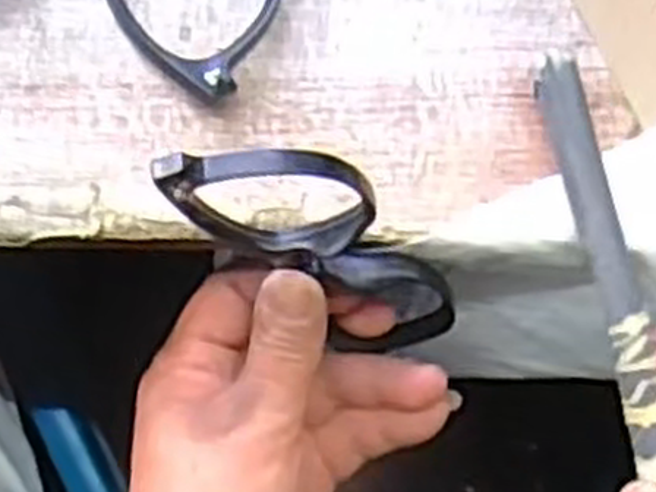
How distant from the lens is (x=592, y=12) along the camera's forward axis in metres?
0.355

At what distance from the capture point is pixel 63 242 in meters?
0.323

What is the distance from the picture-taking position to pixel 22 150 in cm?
32.5

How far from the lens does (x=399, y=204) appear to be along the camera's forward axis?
33.5cm

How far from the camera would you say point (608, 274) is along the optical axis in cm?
32.2

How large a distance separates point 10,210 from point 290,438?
10.3cm

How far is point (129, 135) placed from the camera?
330 mm

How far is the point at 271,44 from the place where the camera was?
0.340 meters

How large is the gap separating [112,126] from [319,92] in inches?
2.43

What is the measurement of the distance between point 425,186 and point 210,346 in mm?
81

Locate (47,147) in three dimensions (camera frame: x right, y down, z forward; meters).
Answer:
(-0.081, -0.028, 0.326)

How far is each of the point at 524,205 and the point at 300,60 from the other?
7.6 cm

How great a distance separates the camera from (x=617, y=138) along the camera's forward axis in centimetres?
34.8

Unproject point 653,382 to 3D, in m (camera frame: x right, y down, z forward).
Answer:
(0.083, 0.034, 0.315)

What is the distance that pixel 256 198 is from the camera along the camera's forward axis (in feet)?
1.086

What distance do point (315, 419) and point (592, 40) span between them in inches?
5.71

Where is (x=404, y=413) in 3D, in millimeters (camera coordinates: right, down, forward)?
(22, 51, 365)
